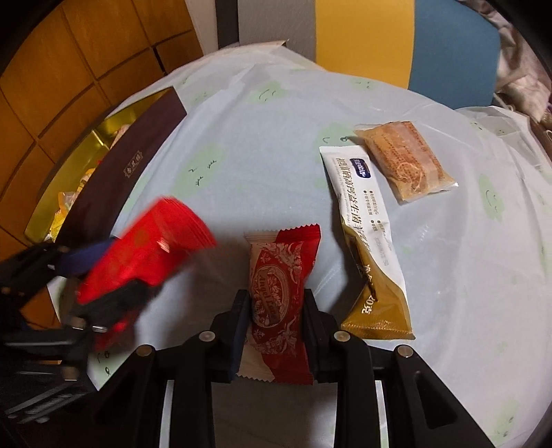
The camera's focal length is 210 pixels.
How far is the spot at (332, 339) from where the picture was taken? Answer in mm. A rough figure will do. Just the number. 72
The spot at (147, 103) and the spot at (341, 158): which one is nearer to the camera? spot at (341, 158)
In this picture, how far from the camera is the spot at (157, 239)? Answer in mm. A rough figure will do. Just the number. 106
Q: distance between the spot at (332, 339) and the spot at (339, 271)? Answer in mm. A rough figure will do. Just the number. 61
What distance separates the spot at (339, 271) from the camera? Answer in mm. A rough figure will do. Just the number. 127
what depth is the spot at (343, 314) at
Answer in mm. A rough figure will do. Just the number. 115
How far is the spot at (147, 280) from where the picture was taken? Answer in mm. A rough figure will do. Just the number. 106
